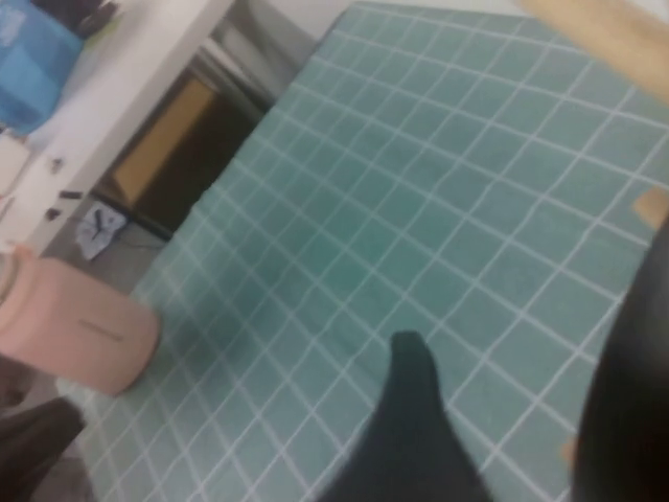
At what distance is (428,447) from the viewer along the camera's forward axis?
76 mm

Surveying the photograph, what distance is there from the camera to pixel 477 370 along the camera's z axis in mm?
369

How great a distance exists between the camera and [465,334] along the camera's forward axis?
388mm

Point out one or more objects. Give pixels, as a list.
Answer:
- wooden peg (606, 31)
- pink cylinder (73, 329)
